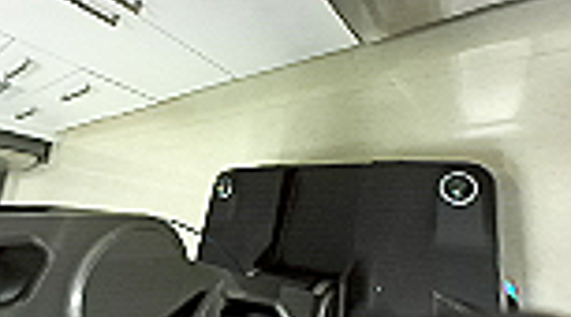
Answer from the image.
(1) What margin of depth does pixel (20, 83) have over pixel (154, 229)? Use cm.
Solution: 125.2
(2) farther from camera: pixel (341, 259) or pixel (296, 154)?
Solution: pixel (296, 154)
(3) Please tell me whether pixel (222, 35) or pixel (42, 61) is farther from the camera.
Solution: pixel (42, 61)
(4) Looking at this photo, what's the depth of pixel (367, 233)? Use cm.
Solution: 62.6
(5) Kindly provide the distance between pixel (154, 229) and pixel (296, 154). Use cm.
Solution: 90.6
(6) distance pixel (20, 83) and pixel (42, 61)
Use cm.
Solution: 36.8
